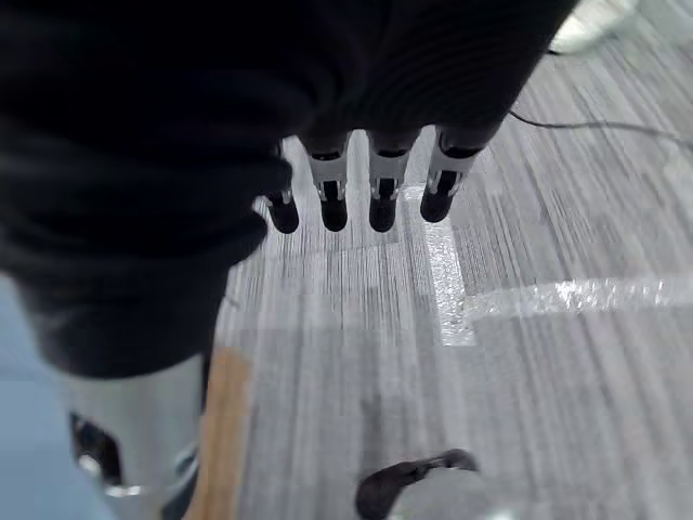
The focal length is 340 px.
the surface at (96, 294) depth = 5.8 cm
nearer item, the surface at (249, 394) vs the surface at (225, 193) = the surface at (225, 193)
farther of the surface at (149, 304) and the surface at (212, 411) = the surface at (212, 411)
